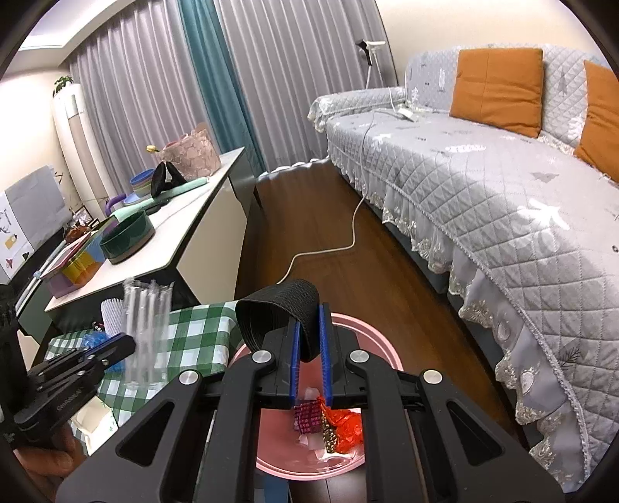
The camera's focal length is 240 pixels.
Query: Can you tell if the grey quilted sofa @ (484, 186) is closer to the camera than the spot at (299, 216)?
Result: yes
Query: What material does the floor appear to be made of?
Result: Dark brown wood or wood-effect laminate.
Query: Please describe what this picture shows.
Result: The picture shows a living room viewed from above a gripper, with a covered sofa on the right, a cluttered cabinet on the left, and a round pink container holding several small items below.
